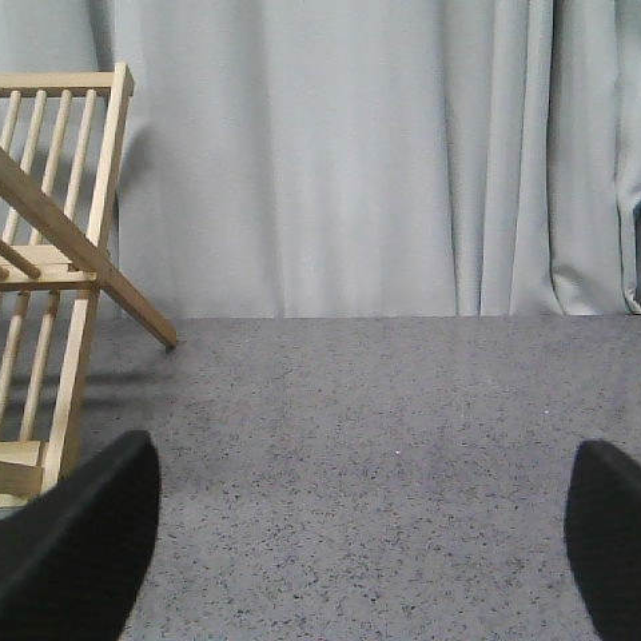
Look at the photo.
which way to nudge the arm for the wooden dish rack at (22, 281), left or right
Left
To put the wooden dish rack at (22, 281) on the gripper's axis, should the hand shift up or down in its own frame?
Down
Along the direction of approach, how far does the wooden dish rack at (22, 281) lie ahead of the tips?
35.0 cm
